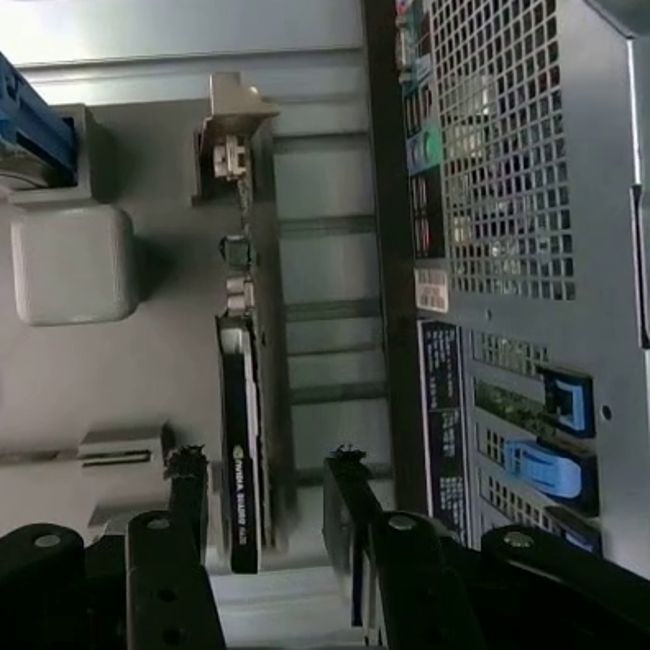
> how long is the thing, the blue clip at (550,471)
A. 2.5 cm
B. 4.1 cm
A
